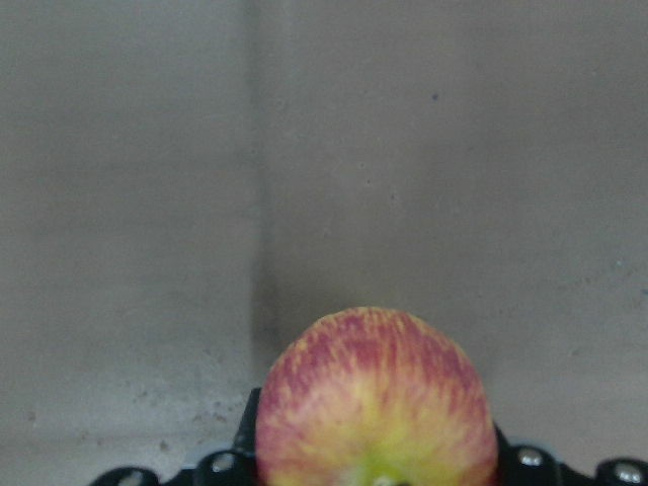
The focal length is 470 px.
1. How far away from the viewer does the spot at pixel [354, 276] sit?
6.4 inches
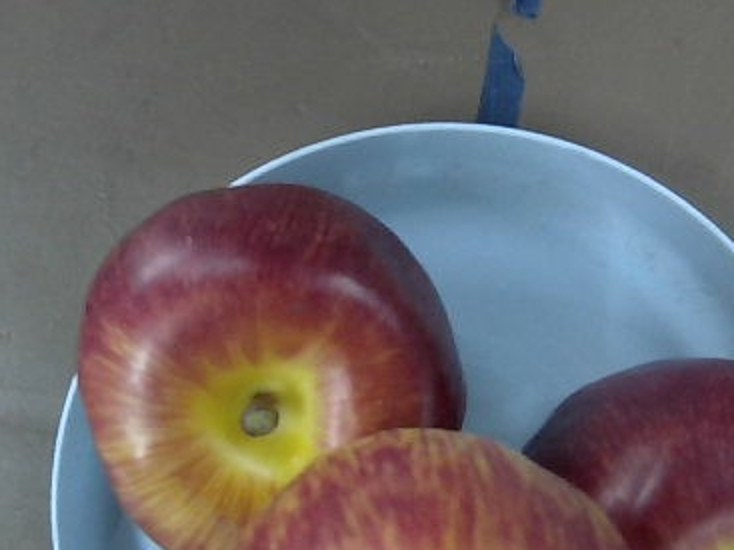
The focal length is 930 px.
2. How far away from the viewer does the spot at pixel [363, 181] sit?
8.4 inches
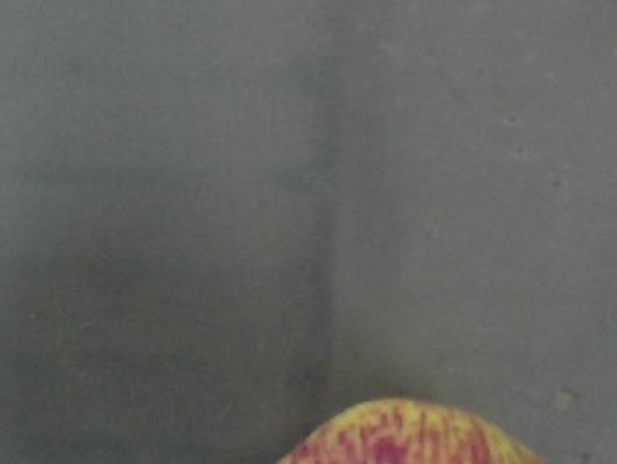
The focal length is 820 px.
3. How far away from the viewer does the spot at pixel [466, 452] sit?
4.7 inches
